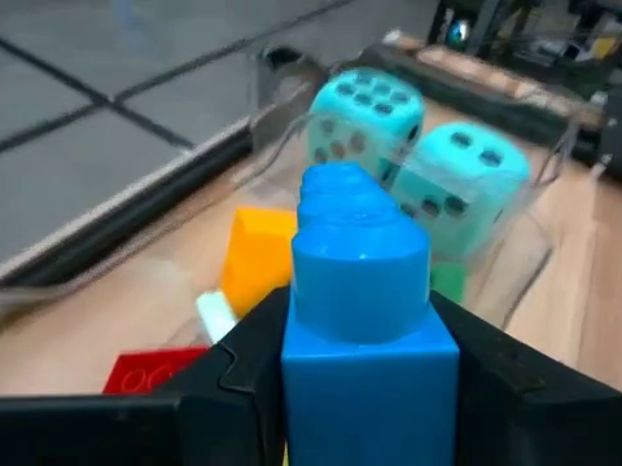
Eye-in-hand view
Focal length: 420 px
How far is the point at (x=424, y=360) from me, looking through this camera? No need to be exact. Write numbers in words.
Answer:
Seventy-three millimetres.
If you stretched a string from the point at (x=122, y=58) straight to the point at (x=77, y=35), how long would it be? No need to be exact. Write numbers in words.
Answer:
Three hundred ninety-eight millimetres.
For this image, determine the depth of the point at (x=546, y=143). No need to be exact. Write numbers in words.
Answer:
Five hundred seven millimetres.
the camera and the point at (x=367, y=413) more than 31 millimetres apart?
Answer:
Yep.
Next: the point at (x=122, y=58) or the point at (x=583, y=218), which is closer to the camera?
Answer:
The point at (x=583, y=218).
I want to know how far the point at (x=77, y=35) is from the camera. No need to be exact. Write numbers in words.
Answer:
Two thousand five hundred three millimetres.
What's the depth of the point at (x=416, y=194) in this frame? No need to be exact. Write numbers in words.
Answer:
Three hundred thirty-three millimetres.
